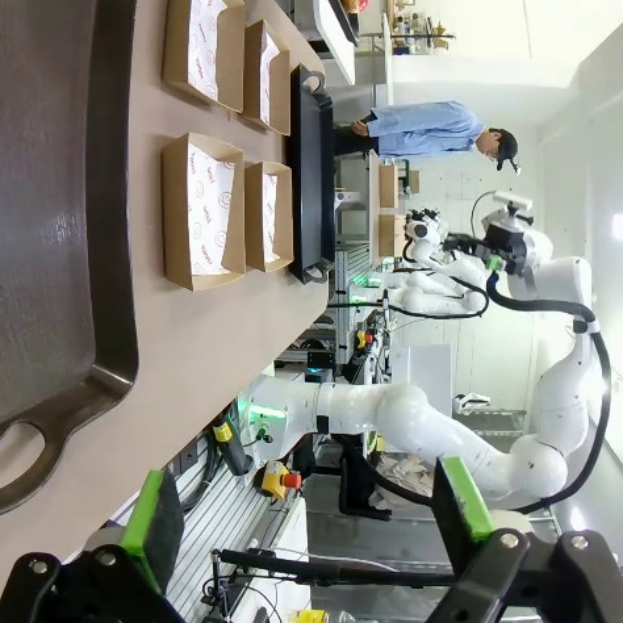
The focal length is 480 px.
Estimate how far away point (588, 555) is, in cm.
7.9
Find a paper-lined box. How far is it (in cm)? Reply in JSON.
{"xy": [201, 201], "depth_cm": 49.1}
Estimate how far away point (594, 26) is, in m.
3.279
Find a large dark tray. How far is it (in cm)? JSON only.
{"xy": [309, 142], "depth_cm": 85.4}
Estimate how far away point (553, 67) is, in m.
3.815
